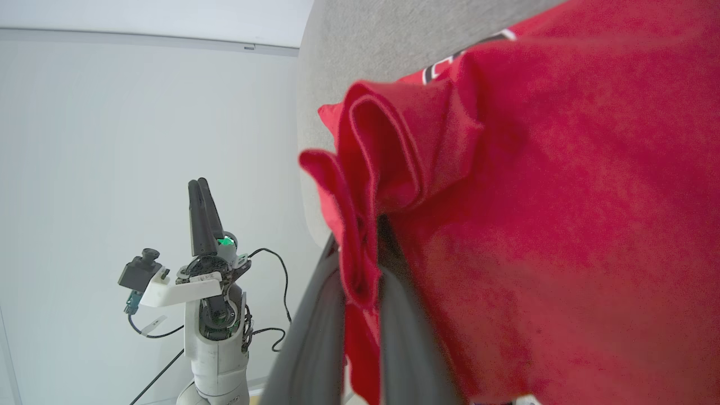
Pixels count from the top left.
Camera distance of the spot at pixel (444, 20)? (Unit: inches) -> 6.6 in
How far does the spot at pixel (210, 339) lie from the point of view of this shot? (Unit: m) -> 0.343 m
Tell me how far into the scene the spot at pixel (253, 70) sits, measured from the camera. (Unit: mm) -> 821 mm
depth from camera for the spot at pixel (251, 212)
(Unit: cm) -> 80.6 cm
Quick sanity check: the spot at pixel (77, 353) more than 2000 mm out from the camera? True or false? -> false
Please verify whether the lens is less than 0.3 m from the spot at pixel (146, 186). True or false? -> false
